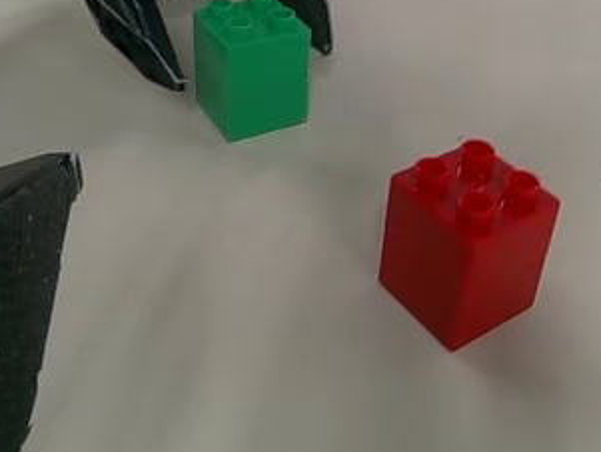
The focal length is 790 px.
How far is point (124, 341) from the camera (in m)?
0.20
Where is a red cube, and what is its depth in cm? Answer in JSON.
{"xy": [472, 223], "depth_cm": 18.7}
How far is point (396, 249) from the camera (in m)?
0.21
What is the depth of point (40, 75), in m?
0.31
